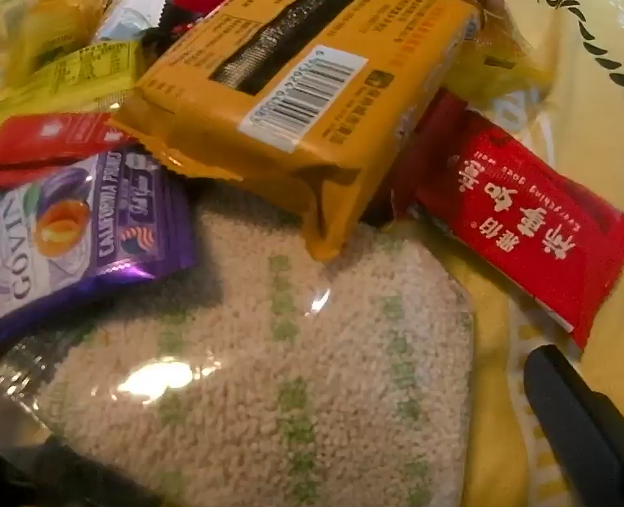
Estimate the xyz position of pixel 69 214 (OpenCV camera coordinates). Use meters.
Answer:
(-0.055, -0.008, 0.077)

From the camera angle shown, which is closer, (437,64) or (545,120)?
(437,64)

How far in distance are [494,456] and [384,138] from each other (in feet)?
0.24

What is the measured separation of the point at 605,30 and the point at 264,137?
0.26 m

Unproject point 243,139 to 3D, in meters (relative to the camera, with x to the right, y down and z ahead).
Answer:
(-0.014, -0.023, 0.077)

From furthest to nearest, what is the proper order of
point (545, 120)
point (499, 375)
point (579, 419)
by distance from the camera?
point (545, 120)
point (499, 375)
point (579, 419)

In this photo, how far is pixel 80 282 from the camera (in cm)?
6.9

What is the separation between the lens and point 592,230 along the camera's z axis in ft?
0.30

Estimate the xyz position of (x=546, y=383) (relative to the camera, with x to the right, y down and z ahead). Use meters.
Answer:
(0.053, 0.031, 0.076)

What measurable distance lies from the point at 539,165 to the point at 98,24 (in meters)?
0.19

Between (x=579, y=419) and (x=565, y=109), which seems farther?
(x=565, y=109)

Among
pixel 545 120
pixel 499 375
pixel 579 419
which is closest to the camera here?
pixel 579 419

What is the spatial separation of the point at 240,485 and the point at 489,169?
9.9 cm

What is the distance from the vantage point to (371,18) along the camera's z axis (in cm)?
8.8

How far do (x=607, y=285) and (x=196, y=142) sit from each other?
115mm

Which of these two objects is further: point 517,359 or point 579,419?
point 517,359

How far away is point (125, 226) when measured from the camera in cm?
7.5

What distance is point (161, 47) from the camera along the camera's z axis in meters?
0.14

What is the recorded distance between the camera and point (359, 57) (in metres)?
0.08

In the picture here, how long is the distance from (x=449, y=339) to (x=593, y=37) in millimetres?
236

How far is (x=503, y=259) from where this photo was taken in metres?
0.09

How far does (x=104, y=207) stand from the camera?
7.7 centimetres

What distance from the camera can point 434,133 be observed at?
0.11 metres
